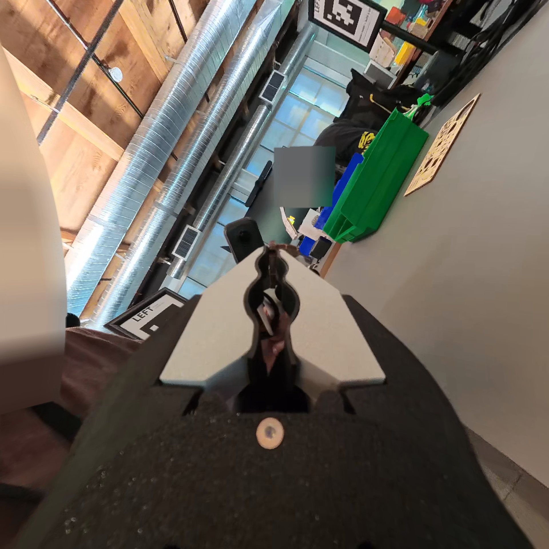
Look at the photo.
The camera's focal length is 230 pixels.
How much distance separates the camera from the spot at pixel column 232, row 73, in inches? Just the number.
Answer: 136.7
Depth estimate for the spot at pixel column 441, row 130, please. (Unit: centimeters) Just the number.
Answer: 47.3
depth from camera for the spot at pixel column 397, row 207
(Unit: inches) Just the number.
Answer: 19.9
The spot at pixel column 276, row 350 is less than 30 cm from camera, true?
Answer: Yes
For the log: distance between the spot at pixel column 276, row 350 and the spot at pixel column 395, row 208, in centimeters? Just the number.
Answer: 46.0
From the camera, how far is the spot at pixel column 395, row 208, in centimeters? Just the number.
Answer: 50.5
